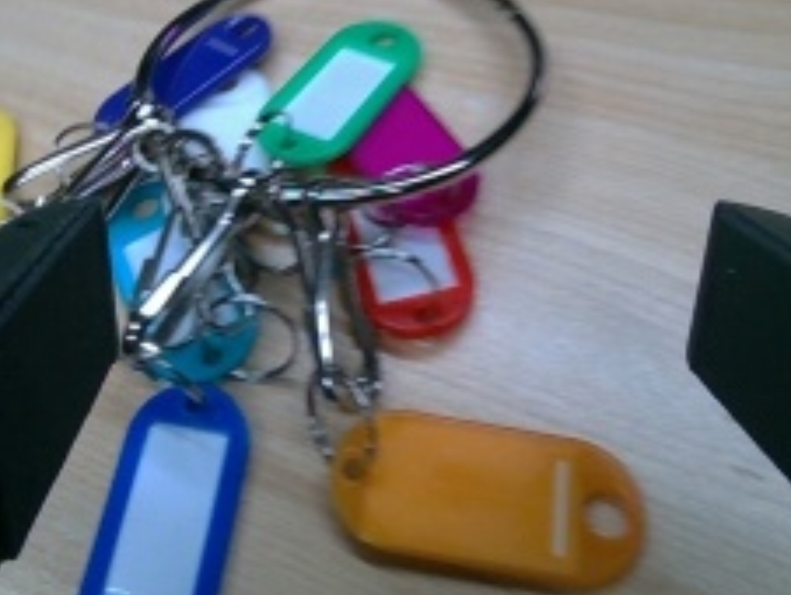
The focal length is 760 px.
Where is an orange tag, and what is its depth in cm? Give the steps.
Pixel: (502, 502)
Opposite edges: (335, 476), (642, 526)
Span in the image = √((642 - 335)² + (526 - 476)²) = 311 px
True span ≈ 4.7 cm
Depth = focal length · true span / span in the image = 760 · 4.7 / 311 = 11.5 cm
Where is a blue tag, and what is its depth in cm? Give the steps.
Pixel: (152, 582)
Opposite edges: (109, 502), (232, 529)
Span in the image = √((232 - 109)² + (529 - 502)²) = 126 px
True span ≈ 2.1 cm
Depth = focal length · true span / span in the image = 760 · 2.1 / 126 = 12.7 cm
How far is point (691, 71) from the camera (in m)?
0.163
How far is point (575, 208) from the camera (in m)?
0.148
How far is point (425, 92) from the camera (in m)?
0.168
